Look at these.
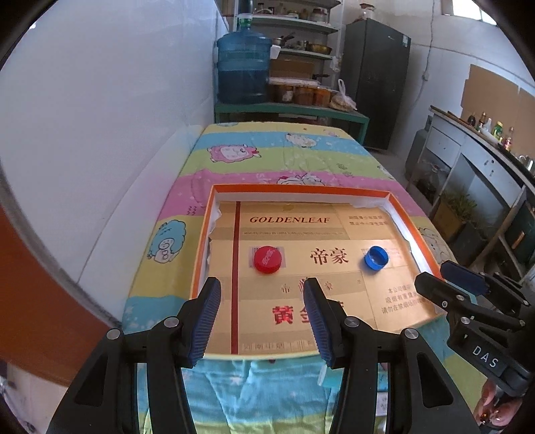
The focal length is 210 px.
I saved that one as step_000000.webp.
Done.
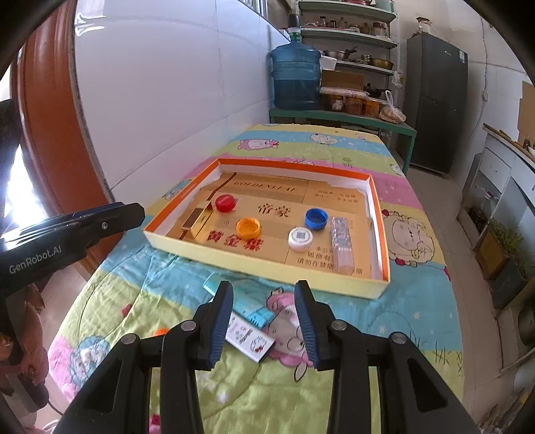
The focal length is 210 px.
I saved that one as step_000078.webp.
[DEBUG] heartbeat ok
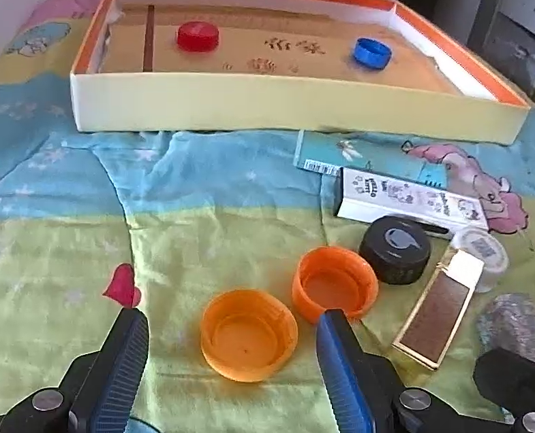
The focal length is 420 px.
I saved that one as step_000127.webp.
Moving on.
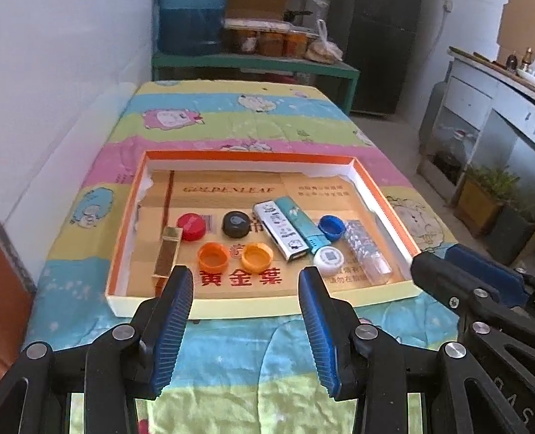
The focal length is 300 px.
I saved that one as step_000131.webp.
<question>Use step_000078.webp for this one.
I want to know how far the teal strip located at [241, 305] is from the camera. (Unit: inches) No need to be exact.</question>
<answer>7 inches</answer>
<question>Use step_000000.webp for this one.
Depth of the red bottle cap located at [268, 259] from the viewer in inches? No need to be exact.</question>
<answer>9 inches</answer>
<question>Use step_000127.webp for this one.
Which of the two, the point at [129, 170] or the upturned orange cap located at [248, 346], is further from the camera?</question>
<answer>the point at [129, 170]</answer>
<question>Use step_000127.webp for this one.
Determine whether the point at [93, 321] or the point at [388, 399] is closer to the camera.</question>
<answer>the point at [388, 399]</answer>
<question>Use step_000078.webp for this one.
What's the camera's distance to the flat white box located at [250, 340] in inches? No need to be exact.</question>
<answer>6 inches</answer>
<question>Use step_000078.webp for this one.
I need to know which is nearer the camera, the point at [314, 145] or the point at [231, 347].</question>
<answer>the point at [231, 347]</answer>
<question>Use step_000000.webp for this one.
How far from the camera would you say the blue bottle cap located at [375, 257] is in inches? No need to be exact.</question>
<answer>9 inches</answer>
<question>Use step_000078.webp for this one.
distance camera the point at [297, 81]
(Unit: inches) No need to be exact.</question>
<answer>34 inches</answer>
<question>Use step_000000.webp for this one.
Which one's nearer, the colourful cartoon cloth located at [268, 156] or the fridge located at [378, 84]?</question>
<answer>the colourful cartoon cloth</answer>
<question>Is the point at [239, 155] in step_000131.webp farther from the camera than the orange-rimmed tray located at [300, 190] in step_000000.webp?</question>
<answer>yes</answer>
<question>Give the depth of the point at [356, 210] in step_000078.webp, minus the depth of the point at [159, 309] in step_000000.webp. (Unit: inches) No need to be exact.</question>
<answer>4 inches</answer>
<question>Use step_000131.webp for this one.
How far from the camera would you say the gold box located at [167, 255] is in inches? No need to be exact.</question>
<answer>10 inches</answer>
